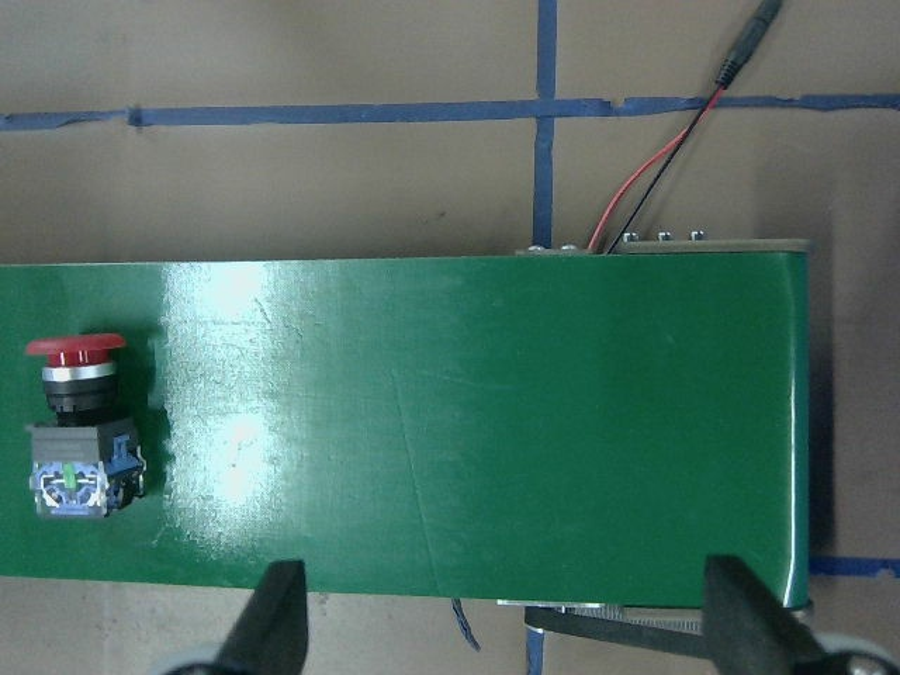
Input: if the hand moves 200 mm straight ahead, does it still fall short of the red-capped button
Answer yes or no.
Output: No.
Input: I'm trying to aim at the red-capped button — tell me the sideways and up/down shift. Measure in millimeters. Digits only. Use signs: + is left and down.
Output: [+181, -37]
